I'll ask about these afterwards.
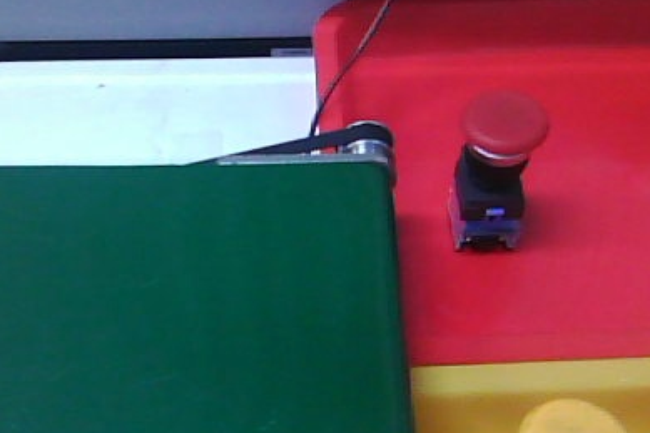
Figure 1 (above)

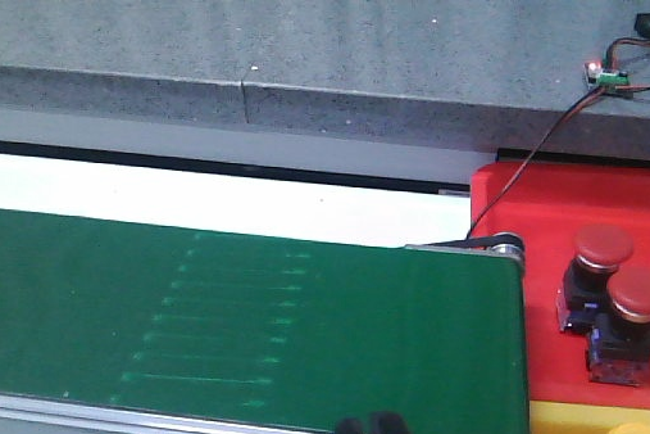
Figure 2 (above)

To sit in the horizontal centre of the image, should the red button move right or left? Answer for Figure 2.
Left.
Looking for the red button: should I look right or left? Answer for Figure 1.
Right.
